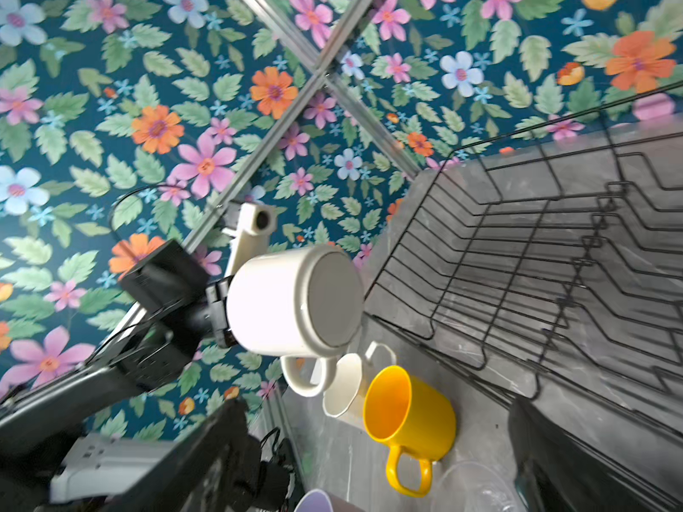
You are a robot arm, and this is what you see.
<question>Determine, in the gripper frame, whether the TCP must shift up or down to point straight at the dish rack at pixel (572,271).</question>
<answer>down</answer>
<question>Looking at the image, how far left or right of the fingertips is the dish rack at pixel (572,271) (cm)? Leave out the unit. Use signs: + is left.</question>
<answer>-25.9</answer>
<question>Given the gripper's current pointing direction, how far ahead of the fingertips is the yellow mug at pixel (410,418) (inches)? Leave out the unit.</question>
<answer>5.5</answer>
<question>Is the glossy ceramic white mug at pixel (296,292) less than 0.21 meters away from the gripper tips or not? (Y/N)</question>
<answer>Y</answer>
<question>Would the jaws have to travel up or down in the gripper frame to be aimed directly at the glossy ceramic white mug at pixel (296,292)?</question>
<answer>down</answer>
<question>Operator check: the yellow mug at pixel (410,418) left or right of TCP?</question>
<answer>right</answer>
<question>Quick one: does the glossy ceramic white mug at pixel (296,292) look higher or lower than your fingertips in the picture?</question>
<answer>higher</answer>
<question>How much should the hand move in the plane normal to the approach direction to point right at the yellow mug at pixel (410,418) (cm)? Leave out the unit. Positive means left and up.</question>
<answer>[-4.2, -21.3]</answer>
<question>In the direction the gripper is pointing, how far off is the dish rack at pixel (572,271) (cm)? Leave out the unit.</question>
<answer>25.4</answer>
